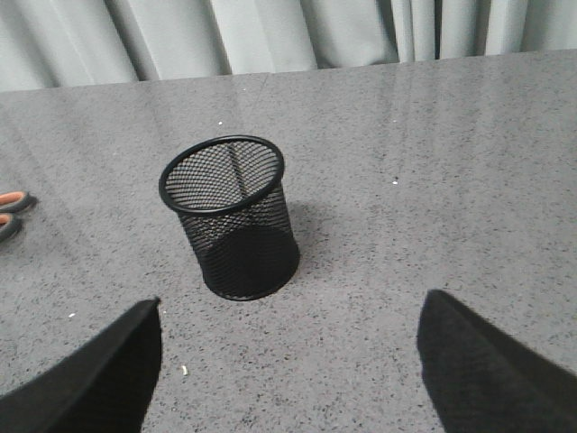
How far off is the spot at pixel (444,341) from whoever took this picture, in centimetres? 9.8 cm
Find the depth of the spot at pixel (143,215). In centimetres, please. 44.3 cm
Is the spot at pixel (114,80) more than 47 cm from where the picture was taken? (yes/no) yes
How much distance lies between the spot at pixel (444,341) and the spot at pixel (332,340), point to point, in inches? 8.5 in
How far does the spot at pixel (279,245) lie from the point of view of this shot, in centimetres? 33.4 cm
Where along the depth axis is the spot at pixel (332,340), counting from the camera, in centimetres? 30.6 cm
